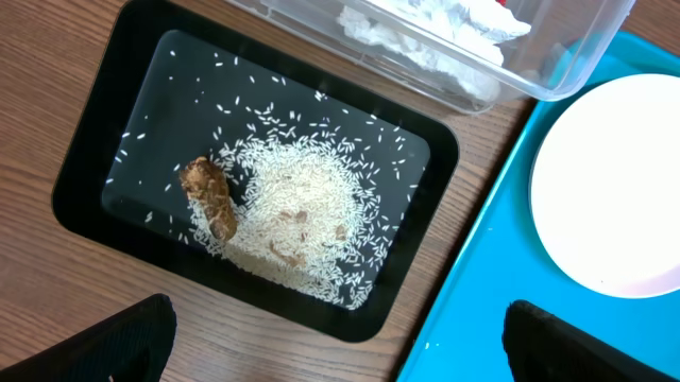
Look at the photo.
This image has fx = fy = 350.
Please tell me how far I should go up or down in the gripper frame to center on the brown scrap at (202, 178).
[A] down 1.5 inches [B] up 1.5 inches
[A] down 1.5 inches

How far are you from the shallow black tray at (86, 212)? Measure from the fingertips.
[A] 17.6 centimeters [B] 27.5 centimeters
[B] 27.5 centimeters

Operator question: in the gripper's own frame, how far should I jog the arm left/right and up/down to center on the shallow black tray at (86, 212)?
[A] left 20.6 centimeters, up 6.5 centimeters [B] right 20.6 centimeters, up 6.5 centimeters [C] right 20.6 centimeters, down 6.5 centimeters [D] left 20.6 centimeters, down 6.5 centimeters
[D] left 20.6 centimeters, down 6.5 centimeters

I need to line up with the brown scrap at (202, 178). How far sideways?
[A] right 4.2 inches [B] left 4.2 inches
[B] left 4.2 inches

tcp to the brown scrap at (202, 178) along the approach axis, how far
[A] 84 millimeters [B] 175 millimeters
[B] 175 millimeters

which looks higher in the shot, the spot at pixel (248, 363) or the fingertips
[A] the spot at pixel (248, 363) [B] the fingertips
[B] the fingertips

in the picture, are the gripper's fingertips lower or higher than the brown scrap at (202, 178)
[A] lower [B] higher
[A] lower

